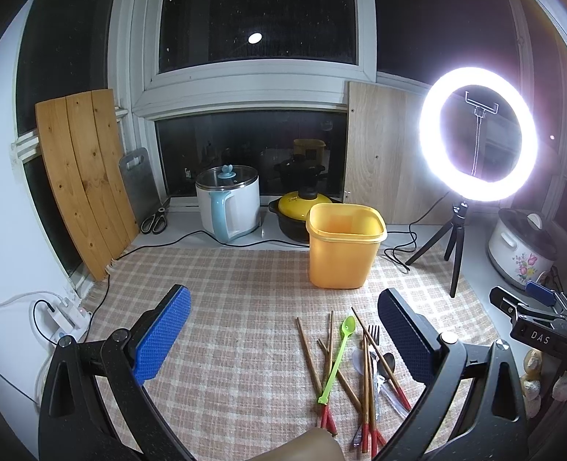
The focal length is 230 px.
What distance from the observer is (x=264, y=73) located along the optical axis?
48.8 cm

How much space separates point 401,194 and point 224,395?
66.4 cm

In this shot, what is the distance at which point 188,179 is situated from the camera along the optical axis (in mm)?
720

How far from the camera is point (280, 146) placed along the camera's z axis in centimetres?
66.1

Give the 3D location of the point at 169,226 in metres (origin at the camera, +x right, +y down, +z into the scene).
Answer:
(-0.347, -0.011, 0.630)

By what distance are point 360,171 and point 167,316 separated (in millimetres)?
602

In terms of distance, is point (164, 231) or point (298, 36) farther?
point (164, 231)

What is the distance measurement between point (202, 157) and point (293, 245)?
41.7cm

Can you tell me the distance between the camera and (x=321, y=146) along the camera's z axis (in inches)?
25.97

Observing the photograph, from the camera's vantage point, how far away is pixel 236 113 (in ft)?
1.966

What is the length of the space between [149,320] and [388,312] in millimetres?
104

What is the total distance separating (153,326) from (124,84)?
730mm

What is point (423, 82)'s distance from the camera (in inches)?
19.90

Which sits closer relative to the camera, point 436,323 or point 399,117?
point 436,323

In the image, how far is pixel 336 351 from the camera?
0.323m

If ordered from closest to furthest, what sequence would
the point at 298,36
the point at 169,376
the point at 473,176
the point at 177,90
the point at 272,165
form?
the point at 169,376
the point at 473,176
the point at 298,36
the point at 177,90
the point at 272,165

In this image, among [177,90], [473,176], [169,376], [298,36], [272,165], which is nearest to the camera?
[169,376]

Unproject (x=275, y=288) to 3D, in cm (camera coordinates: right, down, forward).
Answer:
(-1.6, 11.7, 44.4)

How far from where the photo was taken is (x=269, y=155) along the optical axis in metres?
0.679

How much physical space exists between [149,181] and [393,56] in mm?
877

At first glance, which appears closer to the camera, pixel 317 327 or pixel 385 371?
pixel 385 371

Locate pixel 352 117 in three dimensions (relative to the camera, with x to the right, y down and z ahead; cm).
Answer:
(18.1, -29.5, 52.1)

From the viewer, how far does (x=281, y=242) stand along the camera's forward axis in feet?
1.888
